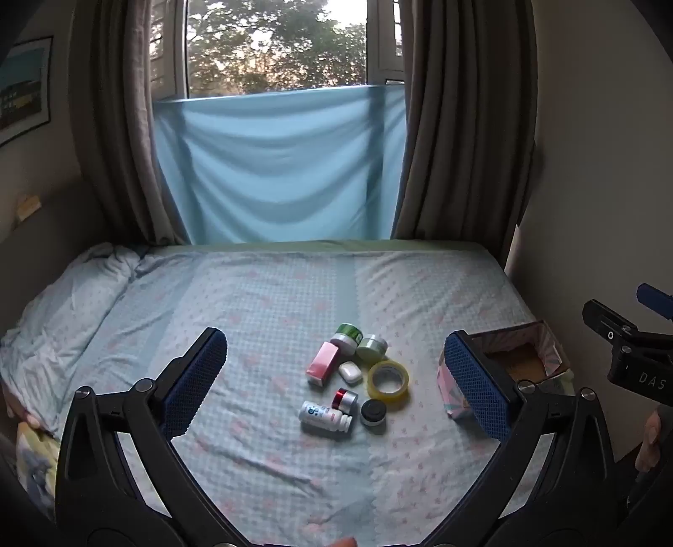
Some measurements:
est. distance the surface at <348, 316> to the surface at <283, 303> (inches): 8.1
the surface at <279, 422> depth (inches): 18.6
deeper of the surface at <502, 306> and the surface at <194, 205>: surface at <194, 205>
greater camera distance (the surface at <348, 316>, the surface at <337, 112>): surface at <337, 112>
distance camera to the surface at <380, 63> (inches): 33.7
